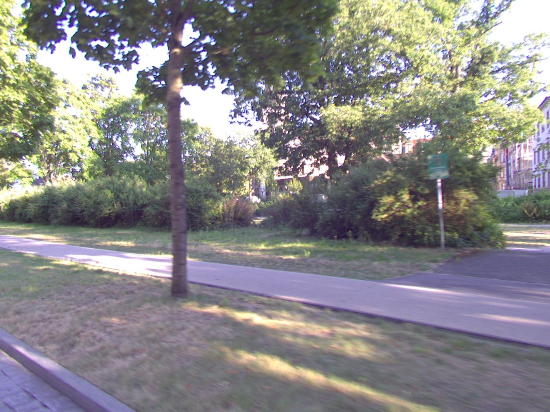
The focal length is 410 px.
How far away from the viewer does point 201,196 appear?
15024 mm

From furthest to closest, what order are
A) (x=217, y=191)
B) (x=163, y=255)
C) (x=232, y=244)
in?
1. (x=217, y=191)
2. (x=232, y=244)
3. (x=163, y=255)

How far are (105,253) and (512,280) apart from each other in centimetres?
1022

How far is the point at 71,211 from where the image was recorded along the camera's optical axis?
2008 cm

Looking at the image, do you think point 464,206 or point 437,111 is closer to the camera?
point 464,206

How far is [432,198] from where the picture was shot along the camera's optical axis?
29.7 ft

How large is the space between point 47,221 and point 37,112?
1122 centimetres

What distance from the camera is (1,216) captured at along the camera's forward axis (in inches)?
1078

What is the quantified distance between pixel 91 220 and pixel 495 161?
638 inches

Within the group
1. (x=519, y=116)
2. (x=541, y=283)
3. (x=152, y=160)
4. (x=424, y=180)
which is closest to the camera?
(x=541, y=283)

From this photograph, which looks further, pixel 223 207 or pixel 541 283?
pixel 223 207

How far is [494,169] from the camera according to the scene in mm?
8976

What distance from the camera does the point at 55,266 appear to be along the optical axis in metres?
9.23

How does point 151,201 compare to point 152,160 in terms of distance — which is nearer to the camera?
point 151,201

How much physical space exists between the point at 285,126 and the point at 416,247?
121 feet

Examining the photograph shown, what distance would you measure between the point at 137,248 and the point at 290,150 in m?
30.3

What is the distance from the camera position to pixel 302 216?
11433mm

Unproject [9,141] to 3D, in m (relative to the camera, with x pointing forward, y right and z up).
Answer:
(13.09, -8.86, 2.11)

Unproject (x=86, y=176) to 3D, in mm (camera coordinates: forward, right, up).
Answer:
(59270, -28154, 4203)

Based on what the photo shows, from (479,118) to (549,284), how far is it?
29787 mm

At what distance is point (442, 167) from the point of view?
834cm

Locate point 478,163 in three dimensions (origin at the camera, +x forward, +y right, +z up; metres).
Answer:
(9.32, 4.52, 0.93)

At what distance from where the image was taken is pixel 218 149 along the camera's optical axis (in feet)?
223
